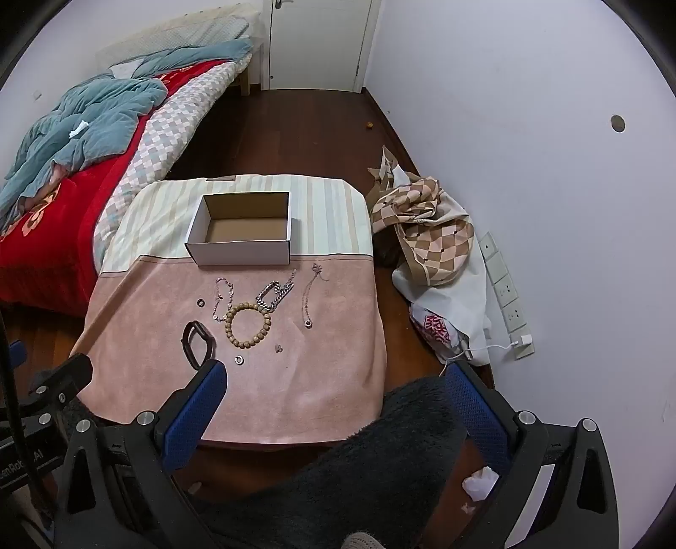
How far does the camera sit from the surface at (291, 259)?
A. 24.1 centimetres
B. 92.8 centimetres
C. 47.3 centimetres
C

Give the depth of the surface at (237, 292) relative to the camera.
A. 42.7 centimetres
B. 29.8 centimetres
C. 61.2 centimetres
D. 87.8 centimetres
A

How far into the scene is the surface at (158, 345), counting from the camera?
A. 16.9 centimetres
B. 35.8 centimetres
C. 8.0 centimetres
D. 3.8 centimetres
B

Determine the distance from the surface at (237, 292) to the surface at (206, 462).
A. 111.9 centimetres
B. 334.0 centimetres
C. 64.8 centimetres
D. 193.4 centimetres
C

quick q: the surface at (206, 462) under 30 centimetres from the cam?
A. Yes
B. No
B

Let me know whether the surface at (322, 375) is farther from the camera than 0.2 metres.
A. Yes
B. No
A

